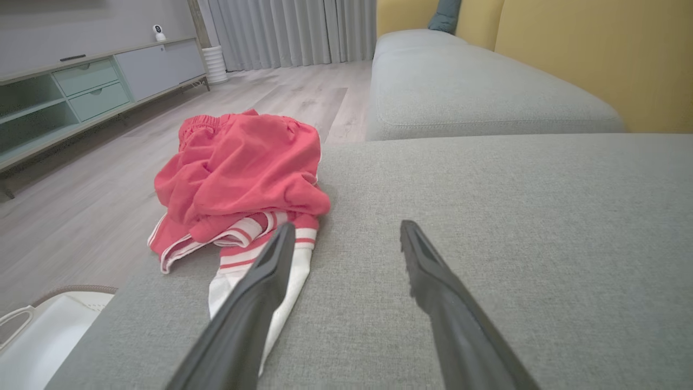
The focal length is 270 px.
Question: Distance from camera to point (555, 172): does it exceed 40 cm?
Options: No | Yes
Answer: No

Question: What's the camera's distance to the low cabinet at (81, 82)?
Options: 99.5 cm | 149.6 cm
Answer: 149.6 cm

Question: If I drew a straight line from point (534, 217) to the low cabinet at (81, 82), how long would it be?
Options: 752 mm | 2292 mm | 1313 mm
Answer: 2292 mm

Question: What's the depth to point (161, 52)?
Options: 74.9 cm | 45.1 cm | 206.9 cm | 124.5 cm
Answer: 206.9 cm

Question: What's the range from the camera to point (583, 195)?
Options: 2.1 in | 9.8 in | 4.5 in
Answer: 9.8 in

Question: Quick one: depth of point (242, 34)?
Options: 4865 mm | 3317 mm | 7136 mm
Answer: 3317 mm

